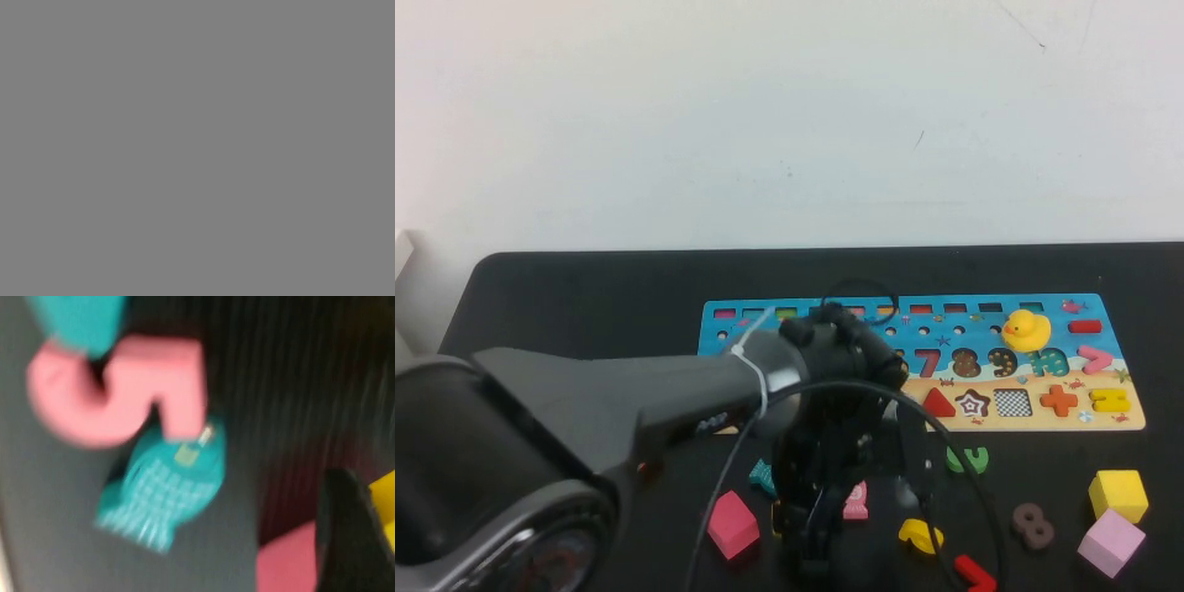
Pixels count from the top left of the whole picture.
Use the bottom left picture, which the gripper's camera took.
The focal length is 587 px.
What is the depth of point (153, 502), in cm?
15.1
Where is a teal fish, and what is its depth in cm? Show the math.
Position in the image: (165, 487)
Opposite edges: (131, 454), (205, 508)
Size in the image = sqrt((205 - 131)**2 + (508 - 454)**2) = 92 px
Physical size ~ 2.4 cm
Distance from the camera = focal length * physical size / size in the image = 587 * 2.4 / 92 = 15.3 cm
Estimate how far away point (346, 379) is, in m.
0.14
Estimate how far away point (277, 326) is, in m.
0.14
